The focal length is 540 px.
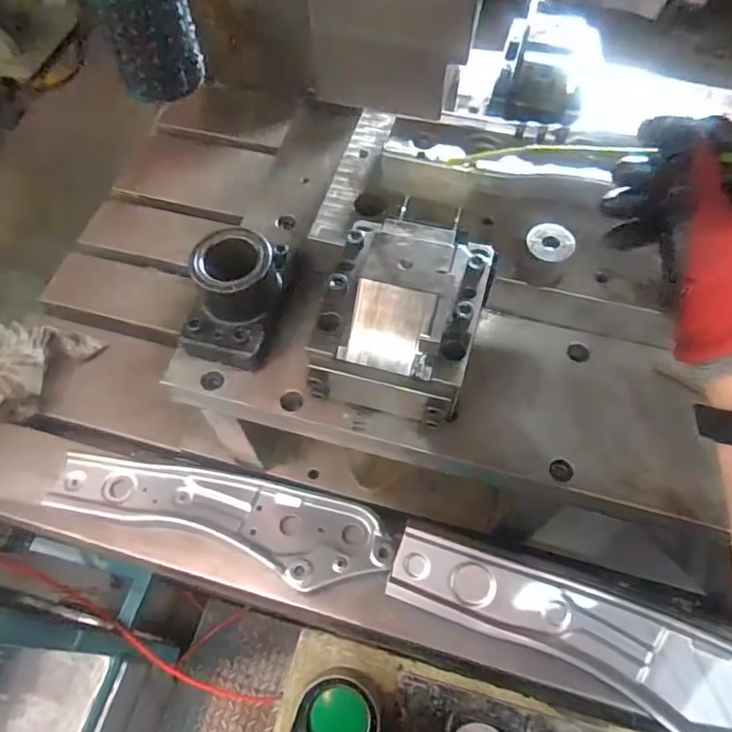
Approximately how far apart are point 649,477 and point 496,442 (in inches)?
5.19

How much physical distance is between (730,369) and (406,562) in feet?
1.17

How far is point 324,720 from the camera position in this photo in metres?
0.60

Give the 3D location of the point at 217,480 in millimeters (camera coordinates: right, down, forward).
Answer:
(-187, 146, 673)

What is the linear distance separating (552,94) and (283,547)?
58.3 centimetres

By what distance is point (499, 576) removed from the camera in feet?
1.75

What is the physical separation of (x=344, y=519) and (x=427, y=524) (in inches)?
4.21

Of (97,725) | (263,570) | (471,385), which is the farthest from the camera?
(97,725)

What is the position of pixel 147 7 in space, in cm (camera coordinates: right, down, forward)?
(-11.2, -18.2, 29.4)

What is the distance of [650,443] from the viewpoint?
1.539 ft

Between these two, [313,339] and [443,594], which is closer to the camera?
[313,339]

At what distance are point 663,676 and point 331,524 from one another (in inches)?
14.53

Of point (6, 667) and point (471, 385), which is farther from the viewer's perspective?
point (6, 667)

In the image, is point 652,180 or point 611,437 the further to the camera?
point 611,437

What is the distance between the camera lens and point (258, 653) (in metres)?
1.25

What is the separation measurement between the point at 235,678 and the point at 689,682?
1070 millimetres

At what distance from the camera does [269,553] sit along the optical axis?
630mm

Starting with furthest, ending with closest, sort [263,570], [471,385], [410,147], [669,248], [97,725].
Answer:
[97,725] → [263,570] → [410,147] → [471,385] → [669,248]

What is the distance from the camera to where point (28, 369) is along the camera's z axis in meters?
0.72

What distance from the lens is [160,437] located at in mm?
734

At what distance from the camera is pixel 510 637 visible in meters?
0.52

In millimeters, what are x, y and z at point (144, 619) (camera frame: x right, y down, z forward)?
(-567, 651, 1332)

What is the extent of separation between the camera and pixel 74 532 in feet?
2.16
